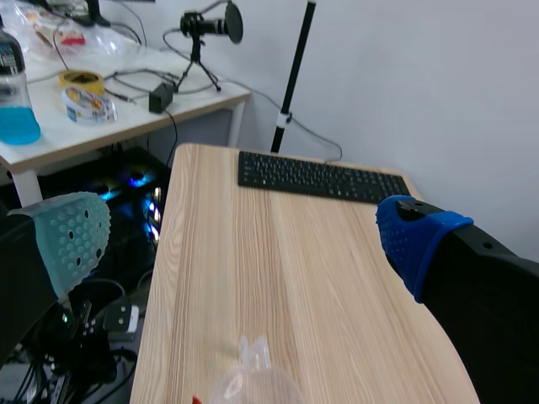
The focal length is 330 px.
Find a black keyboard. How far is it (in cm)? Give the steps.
Position in the image: (263, 172)
Endpoints: (238, 168), (408, 191)
Apparent size = √((408 − 238)² + (191 − 168)²) = 172 px
Physical size ≈ 40.6 cm
Depth = focal length × physical size ÷ apparent size = 330 × 40.6 ÷ 172 = 77.9 cm
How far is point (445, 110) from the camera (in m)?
0.75
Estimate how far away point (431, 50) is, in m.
0.72
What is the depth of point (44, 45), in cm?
92.7
